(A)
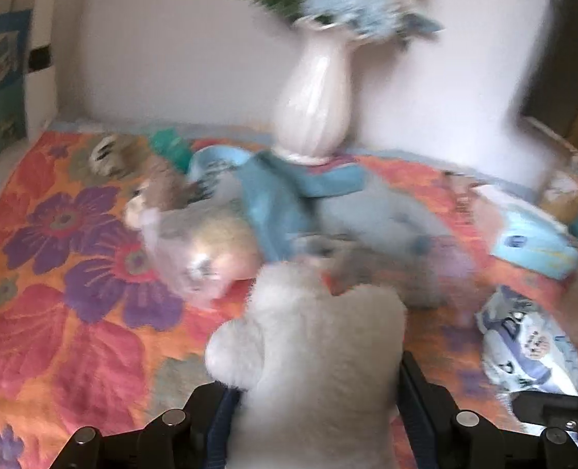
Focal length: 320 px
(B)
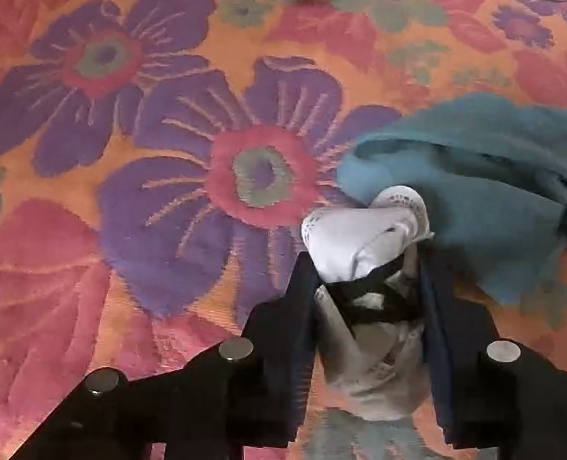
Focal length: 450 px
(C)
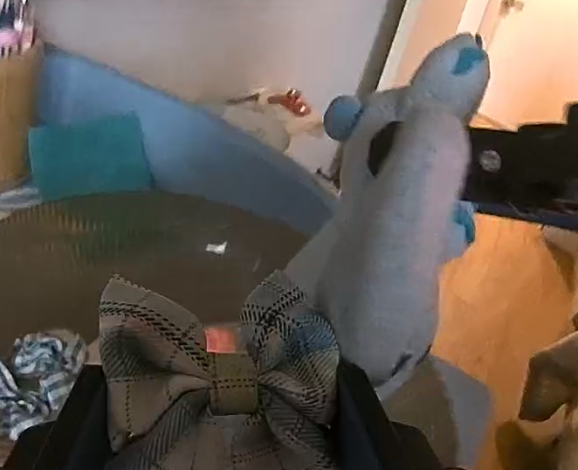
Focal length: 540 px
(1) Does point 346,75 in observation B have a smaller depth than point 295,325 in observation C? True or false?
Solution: False
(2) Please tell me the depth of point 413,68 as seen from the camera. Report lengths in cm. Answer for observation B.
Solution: 18.0 cm
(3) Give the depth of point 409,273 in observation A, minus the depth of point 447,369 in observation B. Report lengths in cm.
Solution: 12.7 cm
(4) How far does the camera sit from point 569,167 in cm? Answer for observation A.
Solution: 45.7 cm
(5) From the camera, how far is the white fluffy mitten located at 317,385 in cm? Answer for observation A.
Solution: 8.2 cm
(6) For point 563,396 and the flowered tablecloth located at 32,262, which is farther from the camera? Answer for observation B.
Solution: The flowered tablecloth located at 32,262
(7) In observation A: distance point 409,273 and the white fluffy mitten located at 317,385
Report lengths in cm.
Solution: 14.4 cm
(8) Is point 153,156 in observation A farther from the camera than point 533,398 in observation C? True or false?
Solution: False
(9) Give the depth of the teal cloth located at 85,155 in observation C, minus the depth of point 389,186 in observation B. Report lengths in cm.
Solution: 28.7 cm
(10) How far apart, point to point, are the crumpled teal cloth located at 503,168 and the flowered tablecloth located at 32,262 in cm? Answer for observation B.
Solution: 15.8 cm
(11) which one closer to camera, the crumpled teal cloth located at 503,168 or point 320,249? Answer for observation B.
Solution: Point 320,249
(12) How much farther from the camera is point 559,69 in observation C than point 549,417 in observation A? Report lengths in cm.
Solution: 300.3 cm
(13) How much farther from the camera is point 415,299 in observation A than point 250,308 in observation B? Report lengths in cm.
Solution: 7.5 cm
